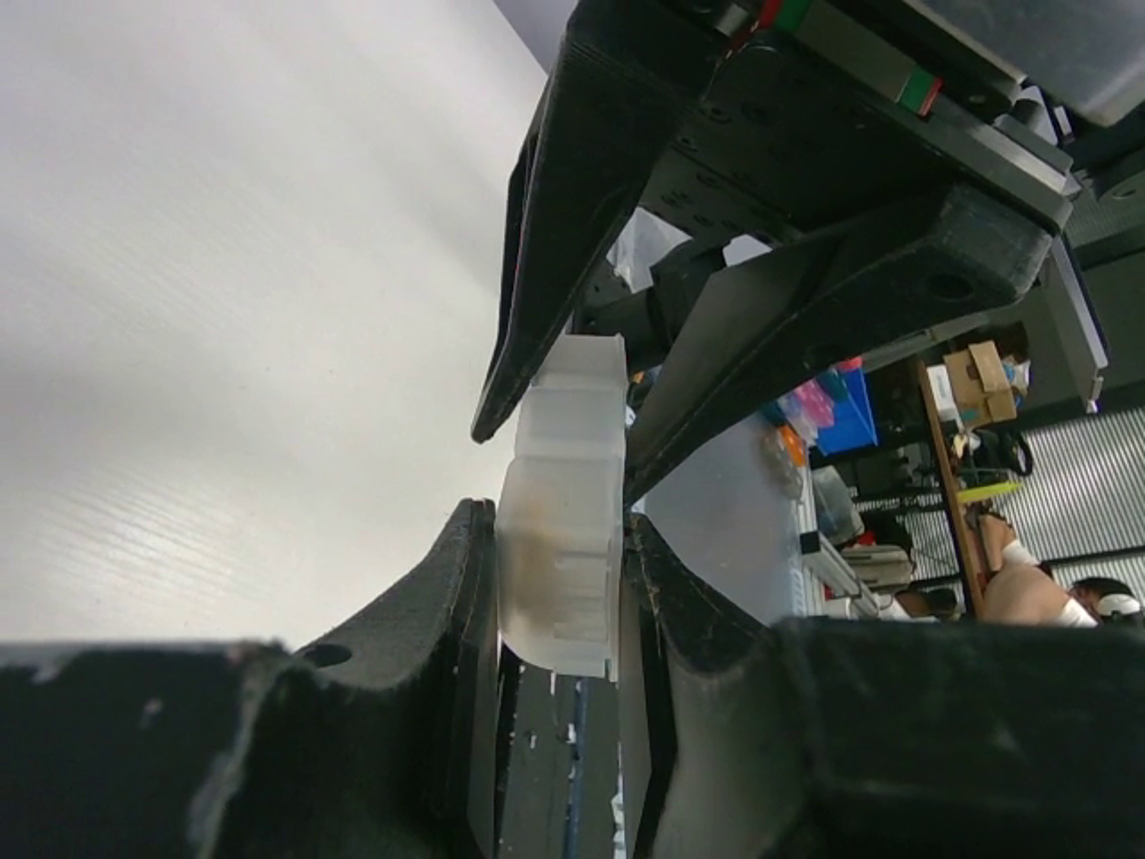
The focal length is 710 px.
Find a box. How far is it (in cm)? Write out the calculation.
Location: (979, 383)
Edges: (968, 347), (992, 420)
Apparent size = √((992 - 968)² + (420 - 347)²) = 77 px
True size ≈ 32.2 cm
Distance from the camera = focal length × true size / apparent size = 710 × 32.2 / 77 = 296.9 cm
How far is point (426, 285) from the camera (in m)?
0.434
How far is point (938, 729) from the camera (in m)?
0.032
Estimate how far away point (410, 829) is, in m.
0.069
